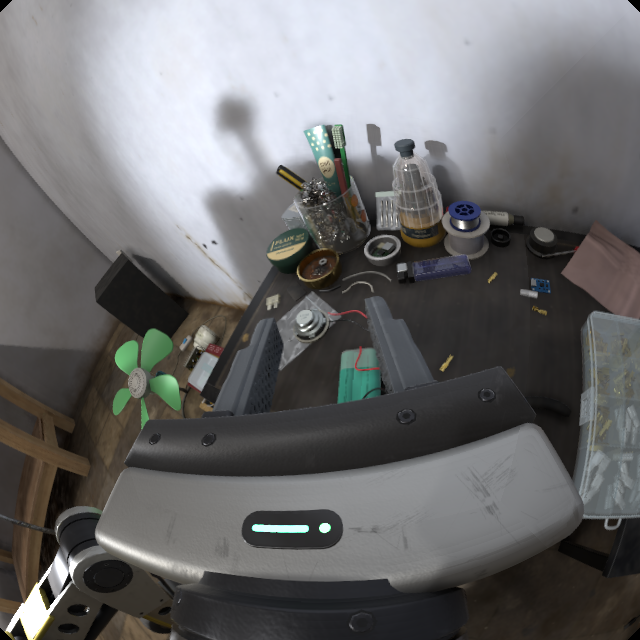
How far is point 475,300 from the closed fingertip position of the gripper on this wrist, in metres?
0.17

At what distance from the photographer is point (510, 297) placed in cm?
21.7

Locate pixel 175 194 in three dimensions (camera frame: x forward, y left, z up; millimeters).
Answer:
(459, 301, 262)

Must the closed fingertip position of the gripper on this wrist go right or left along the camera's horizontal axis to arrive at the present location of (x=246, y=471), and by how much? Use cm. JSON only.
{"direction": "left", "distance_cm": 1.8}

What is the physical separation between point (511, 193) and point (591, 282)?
141 millimetres

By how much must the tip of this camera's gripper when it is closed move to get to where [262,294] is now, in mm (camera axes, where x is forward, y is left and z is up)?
(211, 81, 37)

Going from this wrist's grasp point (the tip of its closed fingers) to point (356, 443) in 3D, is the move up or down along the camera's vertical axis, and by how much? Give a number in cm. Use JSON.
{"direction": "down", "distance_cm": 2.5}

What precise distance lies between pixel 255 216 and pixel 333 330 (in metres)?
0.30

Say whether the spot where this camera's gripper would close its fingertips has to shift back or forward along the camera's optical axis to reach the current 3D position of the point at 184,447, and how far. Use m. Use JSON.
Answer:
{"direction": "back", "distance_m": 0.092}

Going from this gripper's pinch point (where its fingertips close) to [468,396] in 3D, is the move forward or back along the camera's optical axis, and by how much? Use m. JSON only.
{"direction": "back", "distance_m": 0.097}

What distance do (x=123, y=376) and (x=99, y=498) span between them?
1.975ft

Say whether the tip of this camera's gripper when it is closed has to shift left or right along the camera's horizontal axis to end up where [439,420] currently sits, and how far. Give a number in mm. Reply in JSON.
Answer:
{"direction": "right", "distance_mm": 25}

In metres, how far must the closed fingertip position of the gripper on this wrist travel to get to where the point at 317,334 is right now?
0.13

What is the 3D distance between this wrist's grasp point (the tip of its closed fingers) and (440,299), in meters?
0.16

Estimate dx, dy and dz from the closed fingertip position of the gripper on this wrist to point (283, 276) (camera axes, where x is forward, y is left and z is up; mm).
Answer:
(215, 52, 62)

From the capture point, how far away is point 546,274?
0.21 metres

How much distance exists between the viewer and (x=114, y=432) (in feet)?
2.77

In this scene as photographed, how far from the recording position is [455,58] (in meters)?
0.14

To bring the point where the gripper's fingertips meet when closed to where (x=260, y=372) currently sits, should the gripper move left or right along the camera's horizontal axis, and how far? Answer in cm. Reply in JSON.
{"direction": "left", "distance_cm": 2.7}

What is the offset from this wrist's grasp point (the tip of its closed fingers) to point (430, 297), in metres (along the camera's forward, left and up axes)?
(0.103, -0.111, 0.025)
